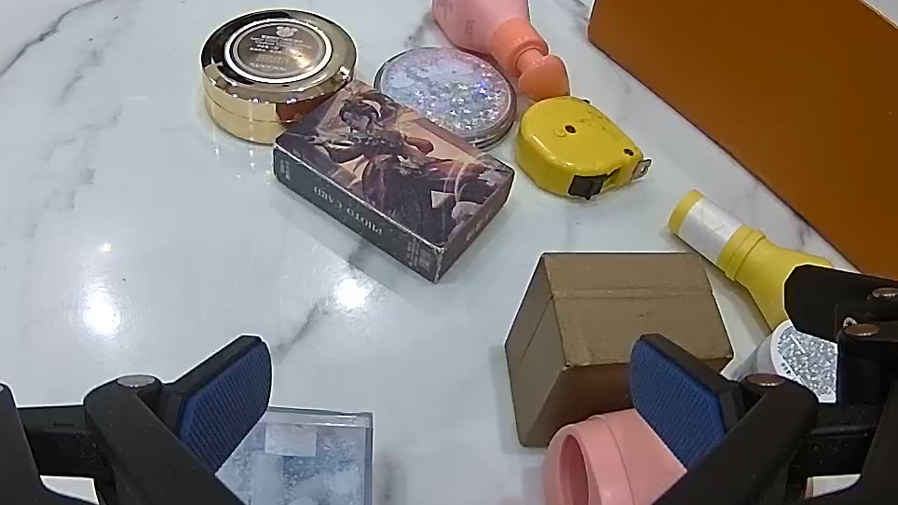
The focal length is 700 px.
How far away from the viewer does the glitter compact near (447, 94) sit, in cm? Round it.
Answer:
From where the picture was taken, the glitter compact near (447, 94) is about 33 centimetres away.
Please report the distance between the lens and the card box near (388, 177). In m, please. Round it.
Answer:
The camera is separated from the card box near (388, 177) by 0.27 metres.
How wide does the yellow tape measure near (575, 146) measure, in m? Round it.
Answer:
A grasp on the yellow tape measure near (575, 146) requires a jaw opening of about 0.05 metres.
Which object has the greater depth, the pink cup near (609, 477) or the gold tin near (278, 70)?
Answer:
Between the pink cup near (609, 477) and the gold tin near (278, 70), the one lying at greater depth is the gold tin.
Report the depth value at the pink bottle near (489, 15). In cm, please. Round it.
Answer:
The camera sees the pink bottle near (489, 15) at a depth of 35 centimetres.
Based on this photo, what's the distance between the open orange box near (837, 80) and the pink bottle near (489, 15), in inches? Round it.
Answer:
The distance separating the open orange box near (837, 80) and the pink bottle near (489, 15) is roughly 7 inches.
